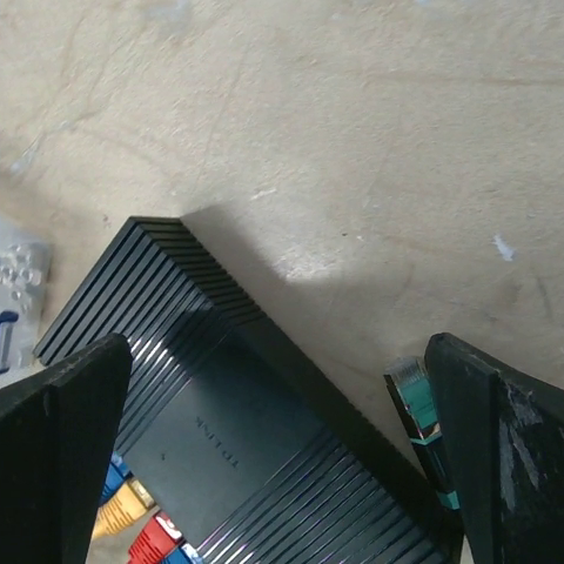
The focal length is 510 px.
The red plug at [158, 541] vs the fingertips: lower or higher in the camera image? Lower
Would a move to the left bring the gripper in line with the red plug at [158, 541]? Yes
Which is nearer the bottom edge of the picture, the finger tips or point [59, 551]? Point [59, 551]
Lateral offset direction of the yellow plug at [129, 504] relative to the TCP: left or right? Left
